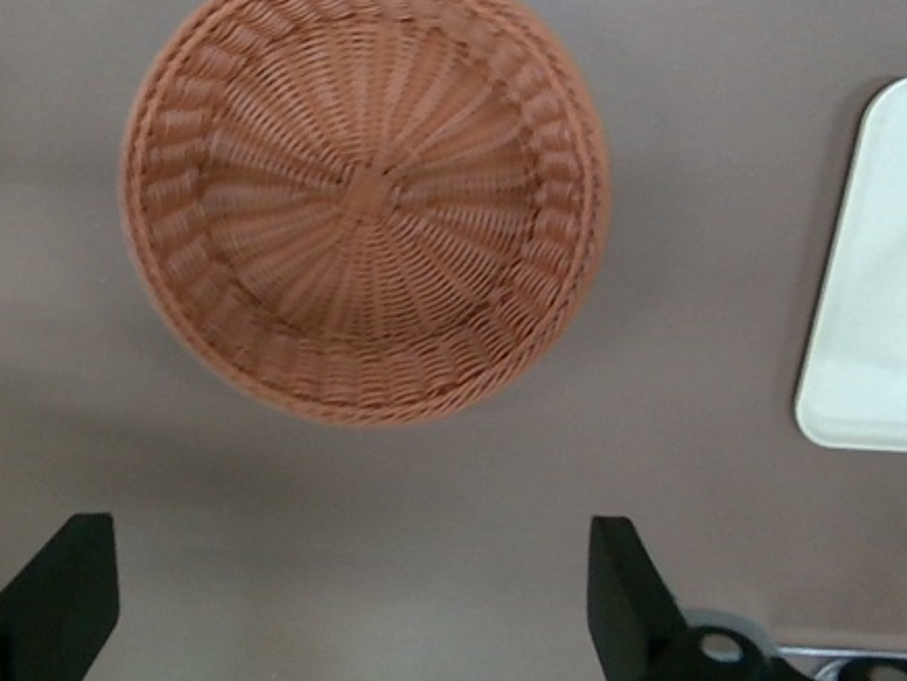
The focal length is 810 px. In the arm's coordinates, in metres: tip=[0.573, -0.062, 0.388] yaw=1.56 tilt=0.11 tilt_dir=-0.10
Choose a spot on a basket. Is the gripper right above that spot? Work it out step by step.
Basket: pixel (364, 181)
Going straight down, the gripper lands at: (401, 195)
Gap right in the image ≈ -0.024 m
Gap up in the image ≈ 0.009 m
Image right, in the arm's axes = (cos(yaw), sin(yaw)) = (cos(1.56), sin(1.56)) = (0.011, 1.000)
Image up, in the arm's axes = (-sin(yaw), cos(yaw)) = (-1.000, 0.011)
Move = gap right · image right + gap up · image up = -0.024 · (0.011, 1.000) + 0.009 · (-1.000, 0.011) = (-0.009, -0.024) m
Target = tip + move = (0.573, -0.062) + (-0.009, -0.024) = (0.564, -0.086) m
Distance to move = √((-0.009)² + (-0.024)²) = 0.026 m
Lined up (within 0.02 m)? 0.026 ≥ 0.02, so no
